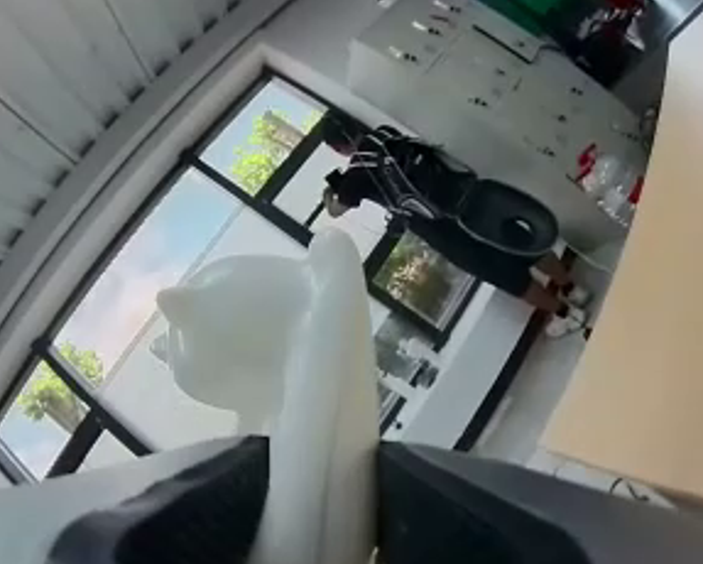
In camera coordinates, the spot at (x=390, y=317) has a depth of 2.3m.
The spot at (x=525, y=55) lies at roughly 1.9m from the camera.
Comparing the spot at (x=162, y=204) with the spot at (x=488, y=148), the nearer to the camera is the spot at (x=488, y=148).
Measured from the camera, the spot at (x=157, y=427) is 2.0m away.
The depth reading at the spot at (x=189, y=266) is 2.3m.
